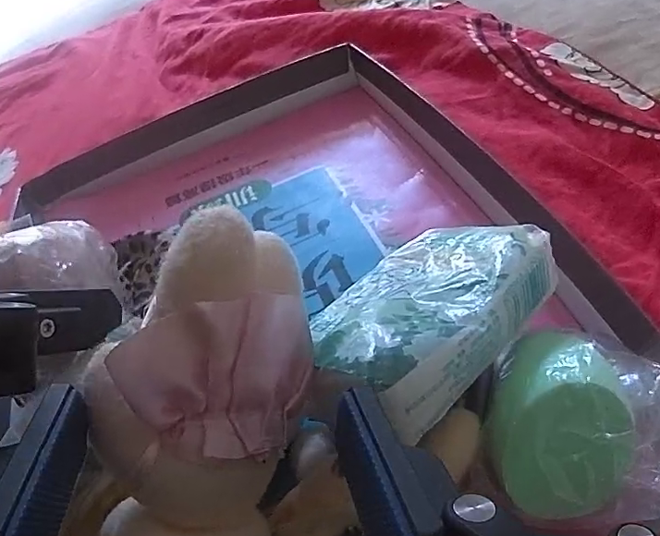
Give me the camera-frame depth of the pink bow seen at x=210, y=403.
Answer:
11.4 centimeters
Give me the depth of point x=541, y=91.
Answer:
28.7 centimeters
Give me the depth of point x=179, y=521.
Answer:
11.3 centimeters
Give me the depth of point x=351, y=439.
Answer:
10.7 centimeters
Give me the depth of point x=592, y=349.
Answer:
13.8 centimeters
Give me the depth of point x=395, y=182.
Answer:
27.4 centimeters
